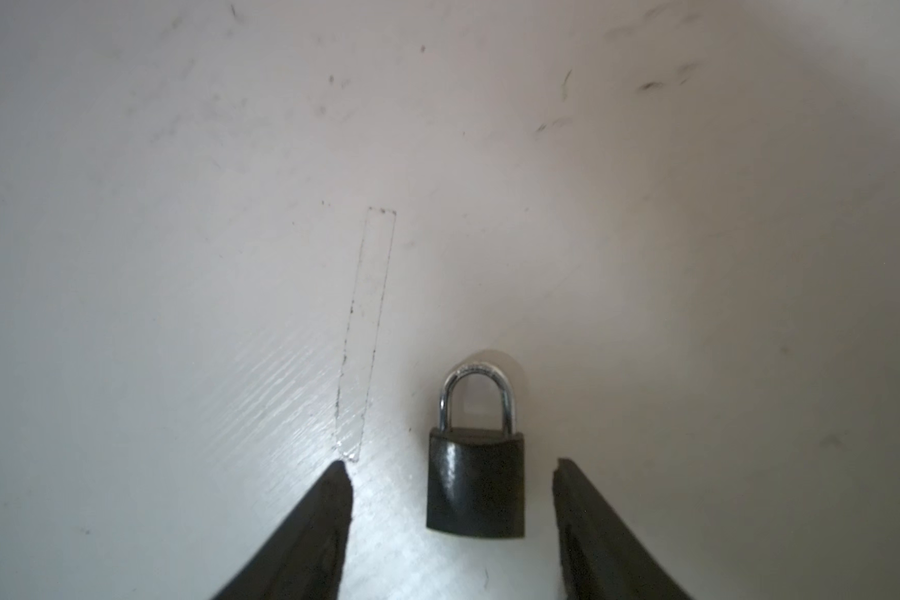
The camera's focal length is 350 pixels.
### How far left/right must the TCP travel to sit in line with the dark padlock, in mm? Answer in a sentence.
In the left-right direction, the dark padlock is displaced from the claw by 9 millimetres right.

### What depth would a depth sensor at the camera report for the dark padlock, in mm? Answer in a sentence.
In this image, the depth of the dark padlock is roughly 109 millimetres.

